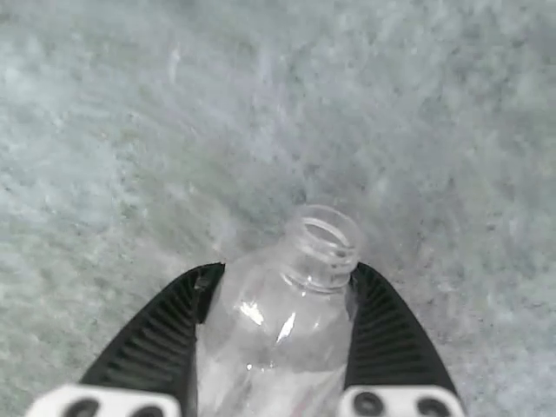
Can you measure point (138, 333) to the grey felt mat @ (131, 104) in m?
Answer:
0.063 m
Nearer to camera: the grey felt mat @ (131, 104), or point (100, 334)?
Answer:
the grey felt mat @ (131, 104)
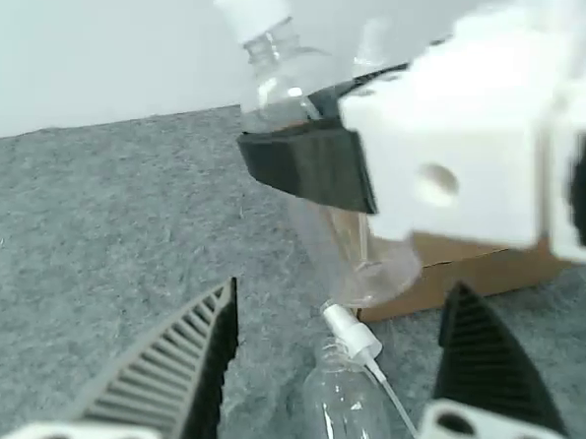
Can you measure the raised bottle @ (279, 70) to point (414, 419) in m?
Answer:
0.188 m
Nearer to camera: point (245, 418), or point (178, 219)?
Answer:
point (245, 418)
